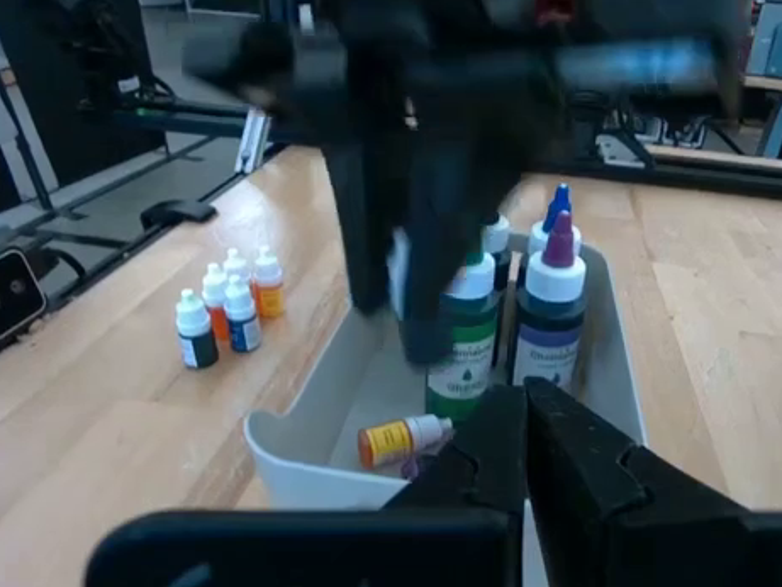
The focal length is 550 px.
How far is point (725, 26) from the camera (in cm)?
11.7
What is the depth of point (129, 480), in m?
0.26
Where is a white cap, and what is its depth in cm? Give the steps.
Pixel: (192, 318)
Edges: (193, 290), (193, 336)
Apparent size = 336 - 290 = 46 px
Physical size ~ 2.6 cm
Depth = focal length * physical size / apparent size = 550 * 2.6 / 46 = 31.1 cm
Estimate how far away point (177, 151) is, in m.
3.08
